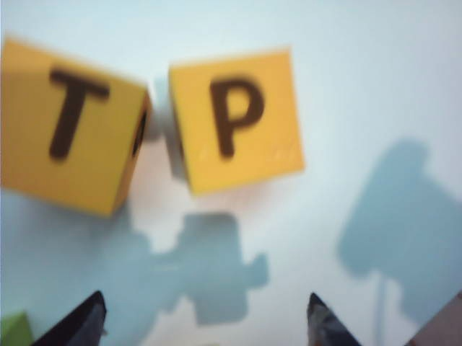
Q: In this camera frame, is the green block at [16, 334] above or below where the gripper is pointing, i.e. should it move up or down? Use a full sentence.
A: In the wrist camera image, pointing straight at the green block at [16, 334] requires the gripper to move down.
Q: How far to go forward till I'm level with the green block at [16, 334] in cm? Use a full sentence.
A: Measured along the approach axis, the fingertips are short of the green block at [16, 334] by 3.4 cm.
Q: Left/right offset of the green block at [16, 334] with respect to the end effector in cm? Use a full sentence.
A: Lining my fingers up with the green block at [16, 334] takes a sideways move of 9.8 cm to the left.
